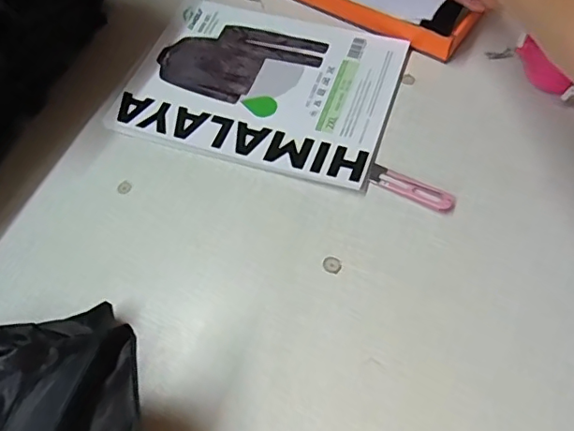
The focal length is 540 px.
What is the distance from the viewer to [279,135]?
1.833 feet

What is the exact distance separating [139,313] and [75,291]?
0.219ft

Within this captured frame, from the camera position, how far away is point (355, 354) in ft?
1.475

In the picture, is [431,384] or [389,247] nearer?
[431,384]

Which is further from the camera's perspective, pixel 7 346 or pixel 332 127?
pixel 332 127

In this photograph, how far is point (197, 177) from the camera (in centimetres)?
53.9

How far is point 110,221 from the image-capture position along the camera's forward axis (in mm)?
523

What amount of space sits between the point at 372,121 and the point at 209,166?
174mm

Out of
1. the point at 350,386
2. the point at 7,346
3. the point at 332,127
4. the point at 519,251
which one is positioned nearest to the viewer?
the point at 7,346

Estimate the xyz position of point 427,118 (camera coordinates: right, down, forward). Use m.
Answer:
(0.148, -0.103, 0.573)

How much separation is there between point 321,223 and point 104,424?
264 mm

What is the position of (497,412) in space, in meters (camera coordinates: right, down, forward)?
(0.161, 0.151, 0.425)

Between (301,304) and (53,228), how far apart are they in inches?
10.08

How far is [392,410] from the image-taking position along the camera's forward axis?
1.397 feet

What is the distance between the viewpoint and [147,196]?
1.739ft

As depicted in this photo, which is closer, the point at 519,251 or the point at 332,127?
the point at 519,251

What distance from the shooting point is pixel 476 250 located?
499 millimetres

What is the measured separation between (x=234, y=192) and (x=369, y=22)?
26.7cm

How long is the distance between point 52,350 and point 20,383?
0.027 m

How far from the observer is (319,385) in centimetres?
43.5

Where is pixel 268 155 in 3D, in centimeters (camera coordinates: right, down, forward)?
(-1.9, -6.1, 54.5)

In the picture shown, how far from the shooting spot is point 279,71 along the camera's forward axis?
0.603 m

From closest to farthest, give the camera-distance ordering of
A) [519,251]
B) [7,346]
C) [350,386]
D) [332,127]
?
[7,346], [350,386], [519,251], [332,127]
